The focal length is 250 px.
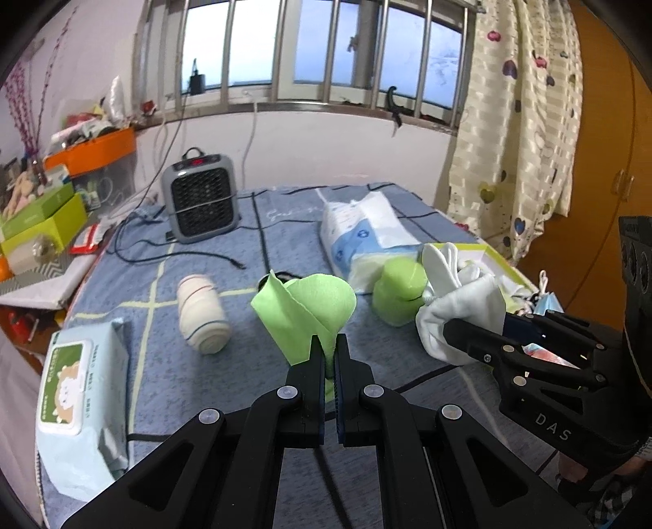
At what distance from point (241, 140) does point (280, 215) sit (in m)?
0.320

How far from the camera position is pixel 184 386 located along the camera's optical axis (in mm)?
184

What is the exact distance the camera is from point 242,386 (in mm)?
193

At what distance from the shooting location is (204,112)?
1.694ft

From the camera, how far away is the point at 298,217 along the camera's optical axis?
0.443 metres

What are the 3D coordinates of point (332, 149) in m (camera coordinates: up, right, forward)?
(0.358, 0.021, 0.640)

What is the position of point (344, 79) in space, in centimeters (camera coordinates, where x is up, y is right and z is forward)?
(60.8, 5.8, 59.7)

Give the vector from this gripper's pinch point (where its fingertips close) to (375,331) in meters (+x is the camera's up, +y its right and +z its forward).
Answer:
(-0.023, 0.054, 0.127)

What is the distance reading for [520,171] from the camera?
1.567 feet

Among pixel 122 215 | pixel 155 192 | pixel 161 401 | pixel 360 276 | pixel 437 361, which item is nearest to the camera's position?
pixel 161 401

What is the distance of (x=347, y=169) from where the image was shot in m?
0.683

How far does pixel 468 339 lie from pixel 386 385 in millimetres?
104

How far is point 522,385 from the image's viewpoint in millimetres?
76

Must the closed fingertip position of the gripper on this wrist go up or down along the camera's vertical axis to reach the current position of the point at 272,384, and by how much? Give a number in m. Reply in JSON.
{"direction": "down", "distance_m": 0.058}

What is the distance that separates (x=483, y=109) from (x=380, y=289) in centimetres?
70.4

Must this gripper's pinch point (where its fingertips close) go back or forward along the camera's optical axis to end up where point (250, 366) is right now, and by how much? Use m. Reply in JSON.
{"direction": "forward", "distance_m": 0.081}

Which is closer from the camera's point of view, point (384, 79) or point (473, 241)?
point (473, 241)

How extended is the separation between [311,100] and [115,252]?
2.049 feet

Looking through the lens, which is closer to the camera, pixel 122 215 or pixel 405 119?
pixel 122 215

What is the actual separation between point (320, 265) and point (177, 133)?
591 millimetres

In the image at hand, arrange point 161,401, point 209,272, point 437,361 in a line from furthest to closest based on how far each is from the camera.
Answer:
point 209,272 → point 437,361 → point 161,401

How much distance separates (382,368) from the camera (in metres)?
0.220

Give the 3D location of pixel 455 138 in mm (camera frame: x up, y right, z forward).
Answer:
(447, 424, 645)

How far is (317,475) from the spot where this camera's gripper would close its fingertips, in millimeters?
110

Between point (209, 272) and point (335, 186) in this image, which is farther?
point (335, 186)

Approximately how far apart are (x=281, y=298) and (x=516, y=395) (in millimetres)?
127

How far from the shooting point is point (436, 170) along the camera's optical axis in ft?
2.336
